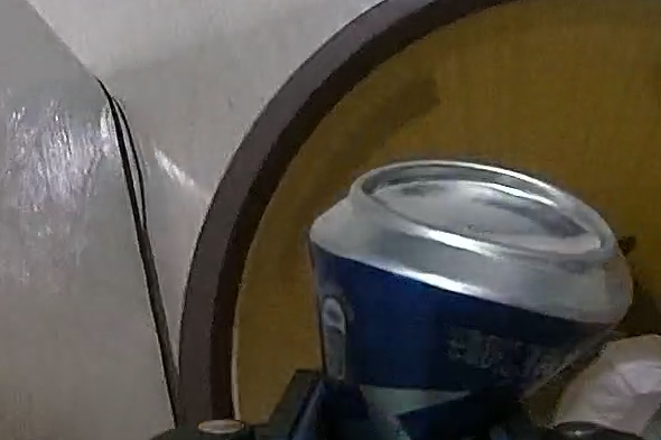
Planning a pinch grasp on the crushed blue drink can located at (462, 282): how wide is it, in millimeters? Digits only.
49
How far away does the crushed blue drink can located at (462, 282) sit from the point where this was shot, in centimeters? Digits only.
11.8
